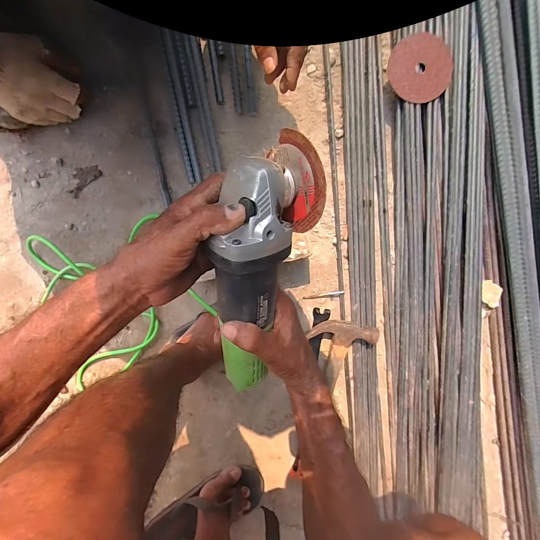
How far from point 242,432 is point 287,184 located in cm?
52.5

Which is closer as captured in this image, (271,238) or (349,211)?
(271,238)

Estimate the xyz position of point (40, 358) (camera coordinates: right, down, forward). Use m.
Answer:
(-0.185, 0.071, 0.242)

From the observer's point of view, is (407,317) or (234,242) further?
(407,317)

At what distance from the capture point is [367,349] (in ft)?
1.866

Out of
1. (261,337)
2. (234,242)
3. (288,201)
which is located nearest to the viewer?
(234,242)

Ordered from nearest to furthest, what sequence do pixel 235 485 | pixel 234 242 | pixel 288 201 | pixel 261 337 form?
pixel 234 242 → pixel 288 201 → pixel 261 337 → pixel 235 485

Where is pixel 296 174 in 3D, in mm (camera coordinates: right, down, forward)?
(24, -86, 271)

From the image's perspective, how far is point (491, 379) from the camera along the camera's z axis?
0.611m

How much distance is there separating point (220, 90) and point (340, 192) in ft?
0.893

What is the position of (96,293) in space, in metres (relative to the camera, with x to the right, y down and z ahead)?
(-0.143, 0.020, 0.248)

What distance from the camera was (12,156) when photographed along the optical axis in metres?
0.531

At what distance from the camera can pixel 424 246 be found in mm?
531

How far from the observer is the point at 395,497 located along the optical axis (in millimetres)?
628

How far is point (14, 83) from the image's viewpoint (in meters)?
0.435

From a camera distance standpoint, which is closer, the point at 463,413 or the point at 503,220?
the point at 503,220

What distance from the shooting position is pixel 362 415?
593 mm

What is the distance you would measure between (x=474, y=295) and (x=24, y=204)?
83.1 cm

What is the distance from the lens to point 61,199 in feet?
1.797

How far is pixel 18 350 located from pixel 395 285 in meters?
0.537

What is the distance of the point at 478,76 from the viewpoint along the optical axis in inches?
18.88

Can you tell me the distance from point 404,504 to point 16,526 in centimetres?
73.9

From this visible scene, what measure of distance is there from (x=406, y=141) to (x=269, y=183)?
15.03 inches
